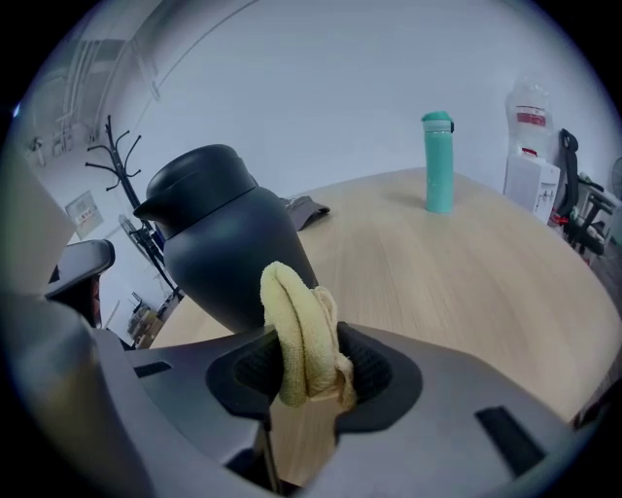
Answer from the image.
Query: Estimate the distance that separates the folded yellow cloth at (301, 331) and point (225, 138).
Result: I get 1231 mm.
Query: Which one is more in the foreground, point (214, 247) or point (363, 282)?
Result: Point (214, 247), I think.
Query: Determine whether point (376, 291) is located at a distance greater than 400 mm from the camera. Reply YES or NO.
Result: NO
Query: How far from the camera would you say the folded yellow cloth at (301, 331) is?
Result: That's 90 mm.
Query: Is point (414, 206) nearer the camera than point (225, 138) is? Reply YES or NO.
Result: YES
